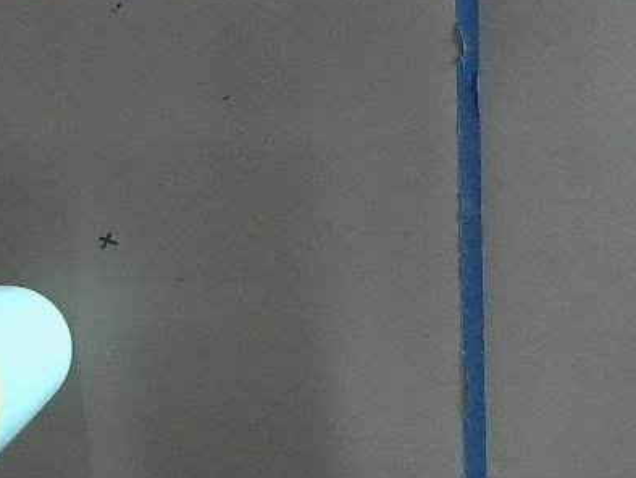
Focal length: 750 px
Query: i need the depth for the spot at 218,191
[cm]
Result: Somewhere near 34.0 cm.
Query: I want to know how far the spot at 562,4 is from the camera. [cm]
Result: Estimated at 31.9 cm.
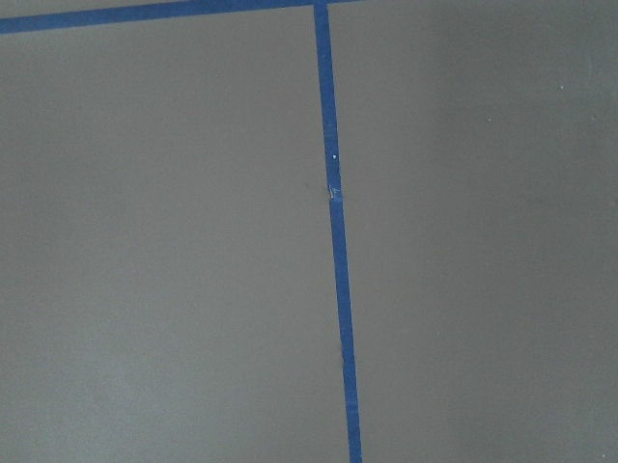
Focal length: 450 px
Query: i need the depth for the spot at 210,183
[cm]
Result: Somewhere near 32.2 cm.
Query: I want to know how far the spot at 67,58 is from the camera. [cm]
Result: Estimated at 30.6 cm.
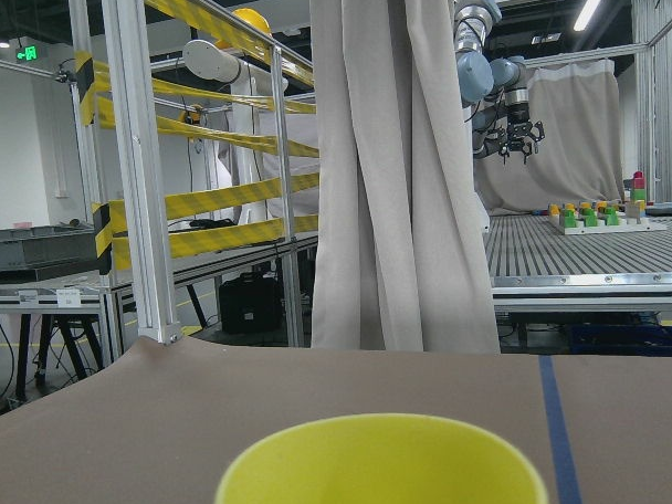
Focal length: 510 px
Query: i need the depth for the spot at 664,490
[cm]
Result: Somewhere near 24.3 cm.
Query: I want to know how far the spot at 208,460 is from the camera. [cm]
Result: Estimated at 30.9 cm.
